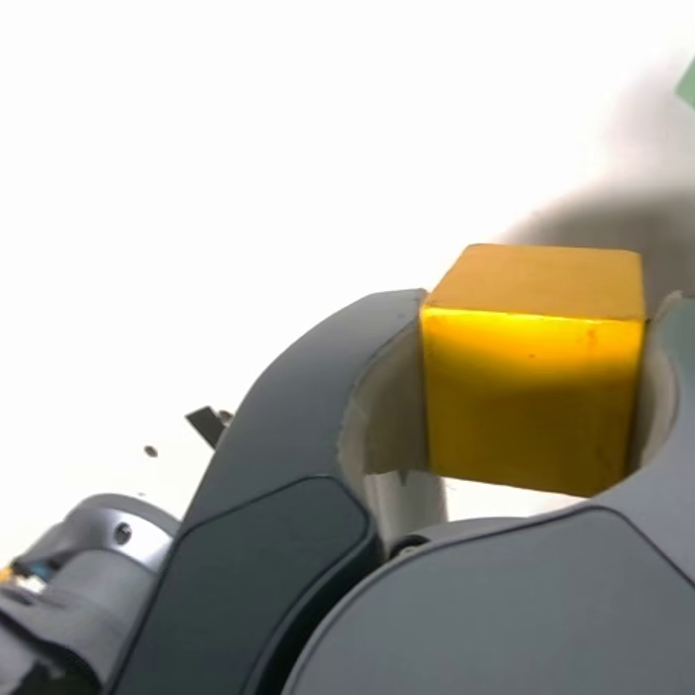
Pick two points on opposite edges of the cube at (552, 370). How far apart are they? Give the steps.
Physical size: about 3.9 cm
Endpoints: (423, 363), (638, 375)
Apparent size = sqrt((638 - 423)^2 + (375 - 363)^2) = 215 px
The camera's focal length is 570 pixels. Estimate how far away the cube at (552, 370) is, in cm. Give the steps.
Depth = focal length * physical size / apparent size = 570 * 3.9 / 215 = 10.3 cm
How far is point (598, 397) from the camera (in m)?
0.100
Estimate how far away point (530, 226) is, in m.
0.207
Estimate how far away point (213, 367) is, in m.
0.277
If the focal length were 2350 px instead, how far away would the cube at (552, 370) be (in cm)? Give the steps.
Depth = focal length * physical size / apparent size = 2350 * 3.9 / 215 = 42.6 cm
